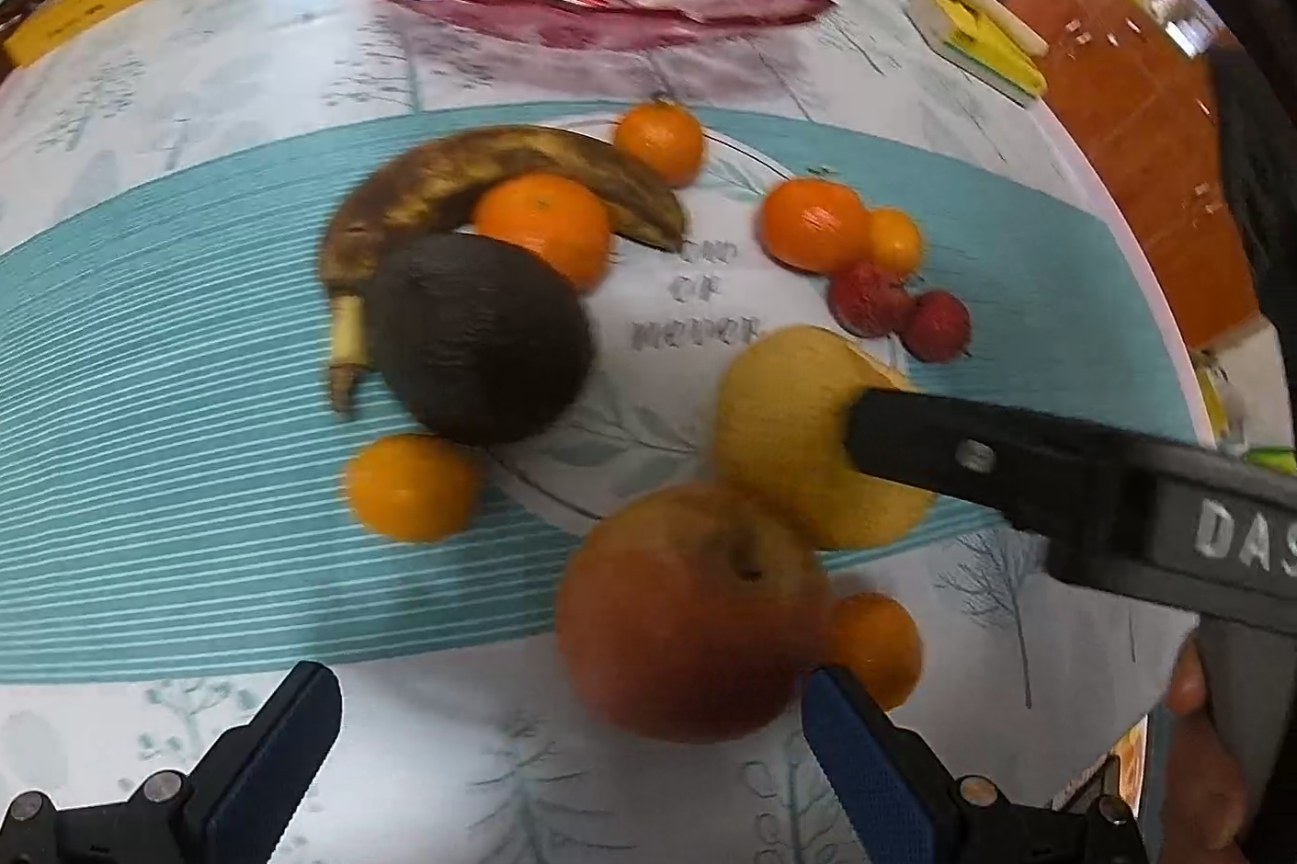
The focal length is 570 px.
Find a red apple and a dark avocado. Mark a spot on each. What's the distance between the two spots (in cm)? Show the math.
Red apple: pixel (693, 602), depth ≈ 11.6 cm
Dark avocado: pixel (478, 333), depth ≈ 13.4 cm
Difference in the image plane ≈ 8.0 cm
Depth difference = 13.4 - 11.6 = 1.8 cm
Distance = √(difference in the image plane² + depth difference²) = √(8.0² + 1.8²) = 8.2 cm
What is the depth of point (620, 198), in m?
0.18
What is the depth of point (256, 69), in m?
0.22
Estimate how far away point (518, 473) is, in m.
0.17
